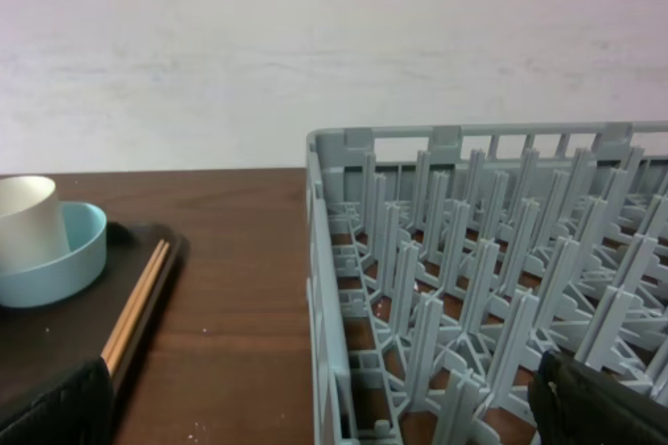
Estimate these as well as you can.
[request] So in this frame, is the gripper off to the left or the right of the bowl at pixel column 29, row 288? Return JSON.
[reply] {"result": "right"}
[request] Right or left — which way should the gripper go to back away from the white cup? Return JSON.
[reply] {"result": "right"}
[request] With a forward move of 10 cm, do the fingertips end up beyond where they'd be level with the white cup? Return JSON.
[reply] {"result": false}
